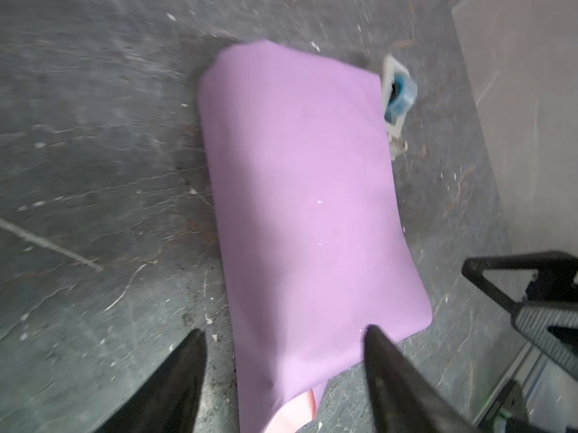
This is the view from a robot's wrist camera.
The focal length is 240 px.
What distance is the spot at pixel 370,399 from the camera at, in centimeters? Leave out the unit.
9.2
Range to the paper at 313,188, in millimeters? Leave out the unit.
155
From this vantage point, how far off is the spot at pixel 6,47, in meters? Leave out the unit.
0.142
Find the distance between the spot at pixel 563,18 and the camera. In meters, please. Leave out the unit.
0.464
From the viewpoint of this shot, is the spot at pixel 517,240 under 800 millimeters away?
yes
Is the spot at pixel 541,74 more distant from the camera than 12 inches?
yes
